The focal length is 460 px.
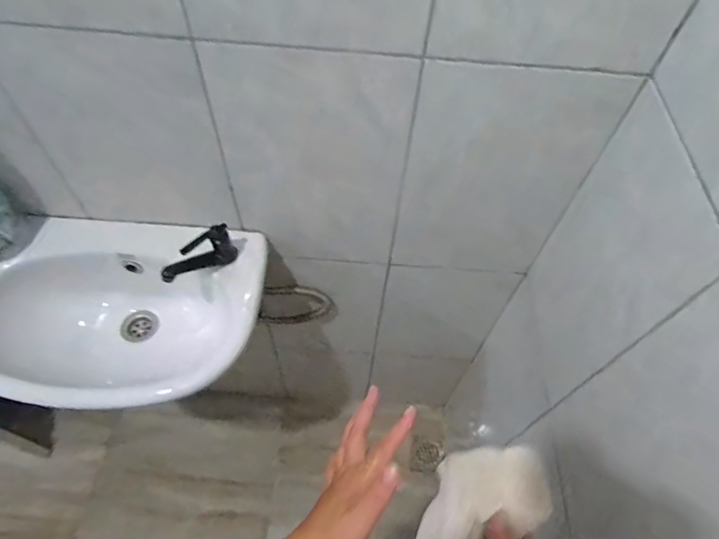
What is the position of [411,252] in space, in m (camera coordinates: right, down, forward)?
(0.090, -0.030, 0.789)

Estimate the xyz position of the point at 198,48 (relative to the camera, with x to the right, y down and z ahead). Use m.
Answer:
(-0.169, -0.232, 0.492)

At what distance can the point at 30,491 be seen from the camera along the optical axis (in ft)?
3.98

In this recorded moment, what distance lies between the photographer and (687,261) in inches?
16.27

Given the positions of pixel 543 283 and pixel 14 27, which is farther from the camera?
pixel 543 283

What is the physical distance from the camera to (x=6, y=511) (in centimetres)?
118.7

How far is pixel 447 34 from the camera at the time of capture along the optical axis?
46.9cm

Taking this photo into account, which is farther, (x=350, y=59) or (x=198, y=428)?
(x=198, y=428)

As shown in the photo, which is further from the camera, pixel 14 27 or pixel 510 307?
pixel 510 307

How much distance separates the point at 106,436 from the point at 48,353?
688mm

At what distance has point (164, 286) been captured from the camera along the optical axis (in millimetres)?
785

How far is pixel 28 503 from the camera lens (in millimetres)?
1202

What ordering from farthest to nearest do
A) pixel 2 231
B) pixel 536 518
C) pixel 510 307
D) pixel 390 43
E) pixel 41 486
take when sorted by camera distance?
pixel 41 486, pixel 510 307, pixel 2 231, pixel 390 43, pixel 536 518

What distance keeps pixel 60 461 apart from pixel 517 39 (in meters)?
1.44

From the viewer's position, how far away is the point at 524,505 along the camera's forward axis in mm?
406

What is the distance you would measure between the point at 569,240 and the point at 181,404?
112.1cm

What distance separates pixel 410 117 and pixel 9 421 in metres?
1.16

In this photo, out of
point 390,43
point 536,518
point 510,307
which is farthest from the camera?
point 510,307

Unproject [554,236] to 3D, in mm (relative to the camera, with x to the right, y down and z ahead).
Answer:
(294, -49, 693)

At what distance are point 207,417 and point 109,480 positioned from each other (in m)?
0.28

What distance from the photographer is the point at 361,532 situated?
1.188 ft

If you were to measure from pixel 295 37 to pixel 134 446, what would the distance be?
120.8 centimetres

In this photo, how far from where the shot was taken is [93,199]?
71.7cm
